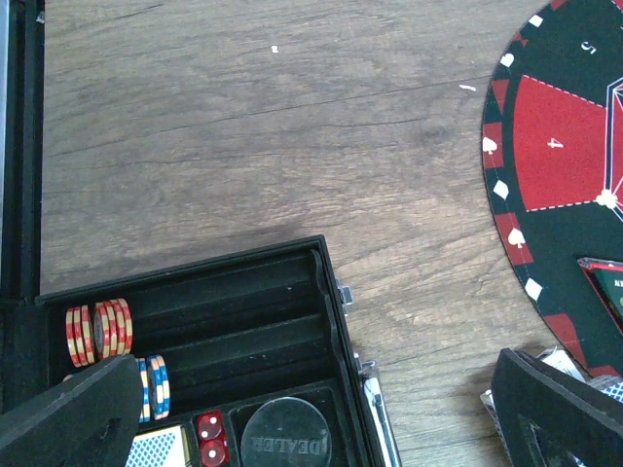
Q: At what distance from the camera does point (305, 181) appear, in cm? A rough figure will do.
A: ~32 cm.
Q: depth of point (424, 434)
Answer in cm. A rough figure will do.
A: ~27 cm.
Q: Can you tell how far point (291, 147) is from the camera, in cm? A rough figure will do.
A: ~33 cm.
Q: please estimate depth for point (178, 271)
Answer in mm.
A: ~263 mm.
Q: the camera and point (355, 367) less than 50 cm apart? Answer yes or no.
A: Yes.
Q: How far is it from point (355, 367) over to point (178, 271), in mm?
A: ~135 mm.
